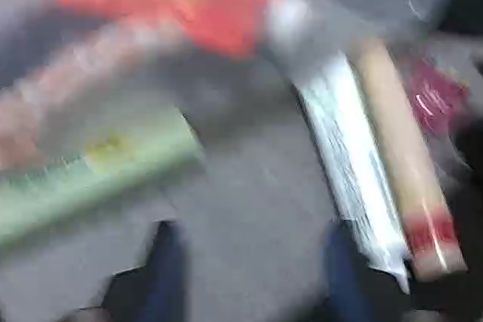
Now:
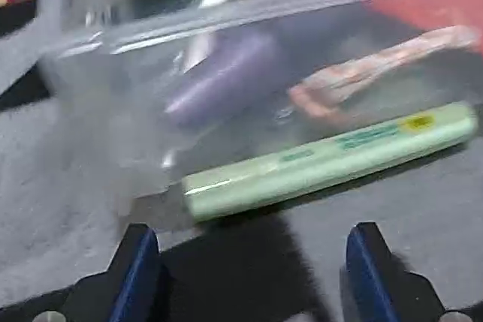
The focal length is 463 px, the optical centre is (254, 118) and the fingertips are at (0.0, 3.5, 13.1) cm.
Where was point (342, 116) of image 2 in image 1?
[32, 149]
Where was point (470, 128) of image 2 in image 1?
[190, 147]
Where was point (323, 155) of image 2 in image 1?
out of view
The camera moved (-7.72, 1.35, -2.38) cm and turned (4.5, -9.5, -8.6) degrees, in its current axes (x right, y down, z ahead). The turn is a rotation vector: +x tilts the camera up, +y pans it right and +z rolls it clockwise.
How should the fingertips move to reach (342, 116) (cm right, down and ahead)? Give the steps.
In image 1: (32, 149)
Lens distortion: too large to triangulate
Depth by eye ≈ 14.6 cm
Right of the camera = (x - centre x) * depth / focal length = (342 - 254) * 14.6 / 463 = 2.8 cm
Down from the camera = (y - centre y) * depth / focal length = (116 - 118) * 14.6 / 463 = -0.1 cm
From the fingertips = (right, down, depth) - fingertips = (2.8, -0.1, 14.6) - (0.0, 3.5, 13.1) = (2.8, -3.6, 1.5) cm
Between the fingers? no
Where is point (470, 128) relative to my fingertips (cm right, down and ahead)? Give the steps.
In image 1: (190, 147)
Lens distortion: too large to triangulate
Depth by eye ≈ 15.7 cm
Right of the camera ≈ 7.9 cm
Down from the camera ≈ 0.4 cm
From the fingertips = (right, down, depth) - fingertips = (7.9, 0.4, 15.7) - (0.0, 3.5, 13.1) = (7.9, -3.1, 2.6) cm
Between the fingers? no
